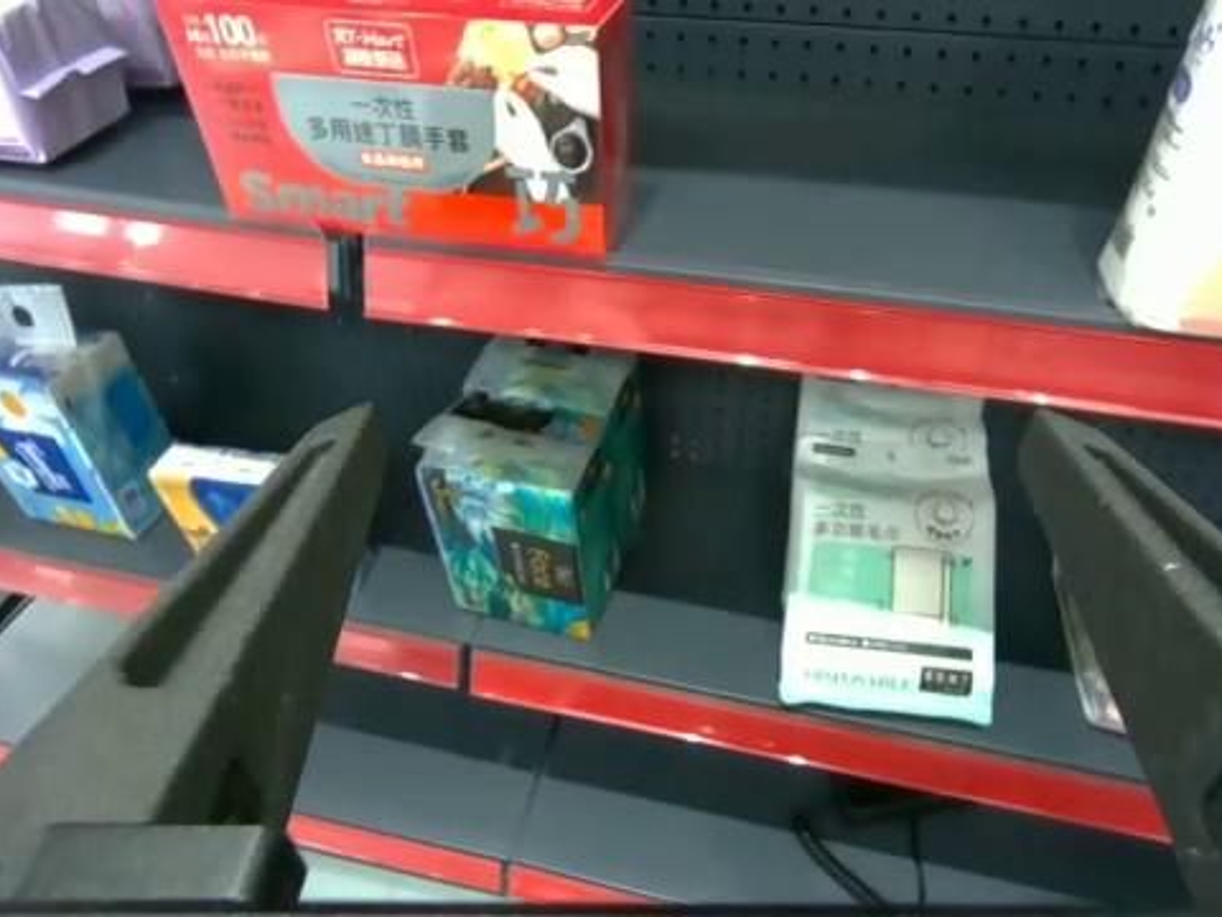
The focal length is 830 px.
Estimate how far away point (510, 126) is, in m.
0.412
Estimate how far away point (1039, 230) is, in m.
0.479
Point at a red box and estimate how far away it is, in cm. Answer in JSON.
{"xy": [418, 118], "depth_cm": 41.9}
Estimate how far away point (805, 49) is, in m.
0.600
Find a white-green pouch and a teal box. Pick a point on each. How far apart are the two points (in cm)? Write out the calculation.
White-green pouch: pixel (892, 538), depth ≈ 68.8 cm
Teal box: pixel (49, 403), depth ≈ 67.6 cm
Difference in the image plane ≈ 70.1 cm
Depth difference = 68.8 − 67.6 = 1.2 cm
Total distance = √(difference in the image plane² + depth difference²) = √(70.1² + 1.2²) = 70.1 cm
